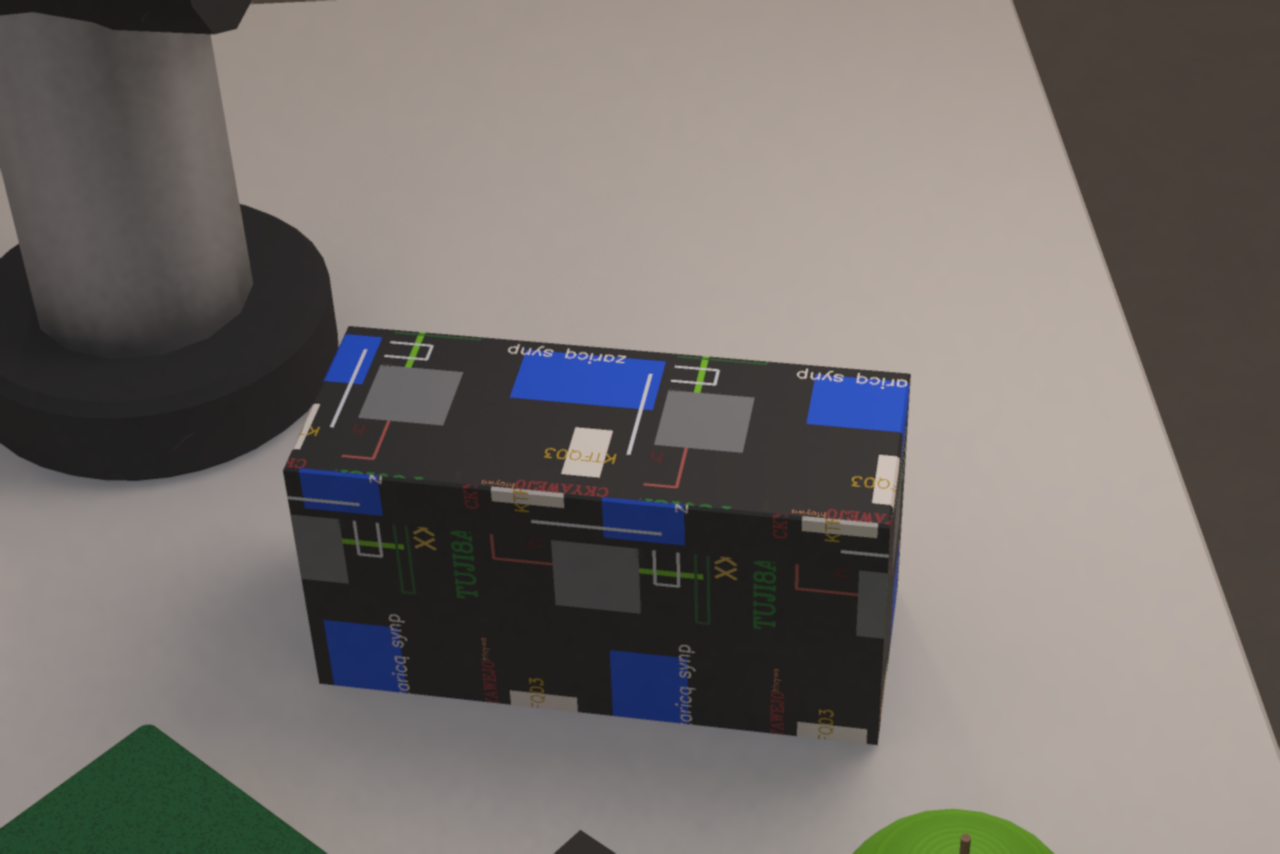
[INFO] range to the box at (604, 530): 628 mm.
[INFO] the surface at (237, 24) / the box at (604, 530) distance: 210 mm.
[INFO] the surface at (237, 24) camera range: 706 mm.
